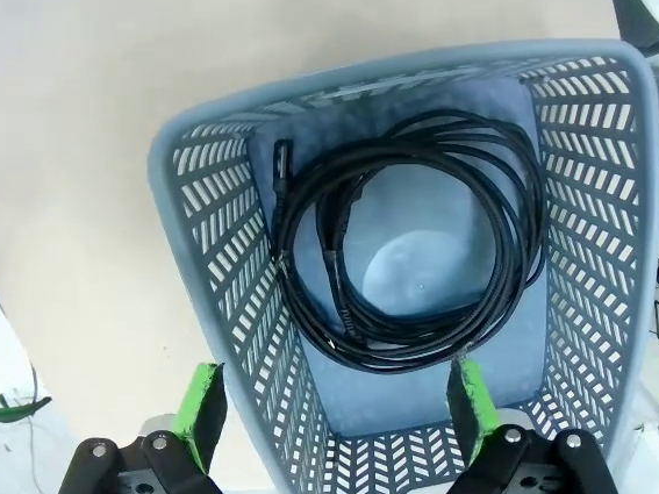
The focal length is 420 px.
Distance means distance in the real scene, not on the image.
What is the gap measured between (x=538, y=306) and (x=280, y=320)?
204 mm

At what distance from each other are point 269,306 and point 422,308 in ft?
0.39

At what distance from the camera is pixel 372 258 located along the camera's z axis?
30.1 centimetres

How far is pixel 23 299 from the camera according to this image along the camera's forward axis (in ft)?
1.08

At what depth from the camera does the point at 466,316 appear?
289 mm

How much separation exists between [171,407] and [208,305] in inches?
9.56

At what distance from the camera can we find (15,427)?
5.258ft

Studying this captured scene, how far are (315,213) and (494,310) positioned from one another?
0.14 meters

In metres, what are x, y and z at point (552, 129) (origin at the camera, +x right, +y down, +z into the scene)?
(0.144, -0.077, 0.239)

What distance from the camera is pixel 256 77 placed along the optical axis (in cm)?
26.3

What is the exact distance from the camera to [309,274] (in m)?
0.30

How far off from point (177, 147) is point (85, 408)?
35.6 cm

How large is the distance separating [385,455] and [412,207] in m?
0.21

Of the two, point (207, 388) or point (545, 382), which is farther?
point (545, 382)

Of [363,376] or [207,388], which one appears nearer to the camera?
[207,388]

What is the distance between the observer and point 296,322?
1.000 ft

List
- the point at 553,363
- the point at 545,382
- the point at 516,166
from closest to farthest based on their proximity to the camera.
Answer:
1. the point at 516,166
2. the point at 553,363
3. the point at 545,382

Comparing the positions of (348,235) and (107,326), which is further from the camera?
(107,326)

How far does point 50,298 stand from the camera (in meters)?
0.33

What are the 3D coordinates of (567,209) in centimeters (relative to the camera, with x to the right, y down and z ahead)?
(15.4, -2.5, 24.3)

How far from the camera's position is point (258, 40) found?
0.25m

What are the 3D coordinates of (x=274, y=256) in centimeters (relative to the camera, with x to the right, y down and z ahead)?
(-3.7, 0.6, 28.6)

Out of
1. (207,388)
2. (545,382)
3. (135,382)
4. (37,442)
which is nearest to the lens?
(207,388)
